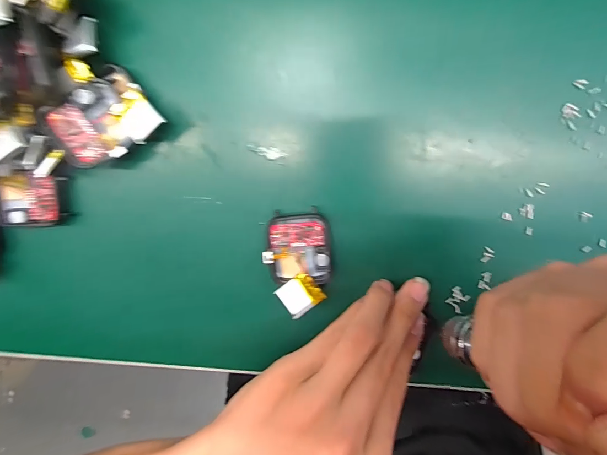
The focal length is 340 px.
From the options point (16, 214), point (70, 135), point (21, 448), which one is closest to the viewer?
point (70, 135)

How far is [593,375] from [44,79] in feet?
0.776

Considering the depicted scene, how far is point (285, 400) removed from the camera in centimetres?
16.8

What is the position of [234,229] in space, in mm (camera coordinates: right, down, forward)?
(-55, 2, 271)

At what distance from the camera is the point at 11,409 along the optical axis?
3.593 feet

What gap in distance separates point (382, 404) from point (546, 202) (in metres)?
0.146

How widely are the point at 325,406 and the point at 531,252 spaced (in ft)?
0.485

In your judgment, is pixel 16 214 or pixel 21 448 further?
pixel 21 448

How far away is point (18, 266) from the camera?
0.231 meters

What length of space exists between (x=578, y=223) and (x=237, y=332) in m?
0.243

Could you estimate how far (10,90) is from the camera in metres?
0.160

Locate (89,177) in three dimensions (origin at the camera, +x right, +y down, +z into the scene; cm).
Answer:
(-13.6, -3.2, 21.4)

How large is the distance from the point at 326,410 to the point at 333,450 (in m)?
0.015

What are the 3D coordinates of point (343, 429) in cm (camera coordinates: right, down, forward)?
(1.8, 9.1, 15.6)

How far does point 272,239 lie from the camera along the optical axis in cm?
20.0

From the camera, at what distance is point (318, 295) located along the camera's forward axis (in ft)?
0.651

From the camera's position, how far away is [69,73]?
6.99 inches

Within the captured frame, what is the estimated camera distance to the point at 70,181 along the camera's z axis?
208 mm

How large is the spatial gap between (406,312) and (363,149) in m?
0.187

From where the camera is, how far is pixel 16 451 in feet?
3.784

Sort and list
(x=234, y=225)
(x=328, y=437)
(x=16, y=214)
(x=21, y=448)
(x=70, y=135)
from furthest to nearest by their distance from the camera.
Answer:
(x=21, y=448) → (x=234, y=225) → (x=16, y=214) → (x=70, y=135) → (x=328, y=437)

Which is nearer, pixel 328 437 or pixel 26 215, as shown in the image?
pixel 328 437
